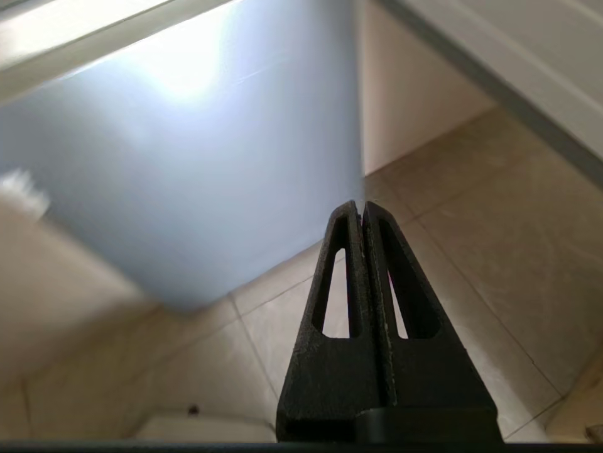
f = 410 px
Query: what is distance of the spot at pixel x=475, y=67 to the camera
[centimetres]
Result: 39.9 centimetres
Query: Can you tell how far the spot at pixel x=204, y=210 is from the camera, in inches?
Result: 33.8 inches
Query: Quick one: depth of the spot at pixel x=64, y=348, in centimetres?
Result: 115.1 centimetres
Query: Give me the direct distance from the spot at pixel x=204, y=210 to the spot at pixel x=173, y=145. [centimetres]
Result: 19.3 centimetres
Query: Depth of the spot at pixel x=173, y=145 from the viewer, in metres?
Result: 0.696 metres
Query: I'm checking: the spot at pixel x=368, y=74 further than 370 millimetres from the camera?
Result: yes
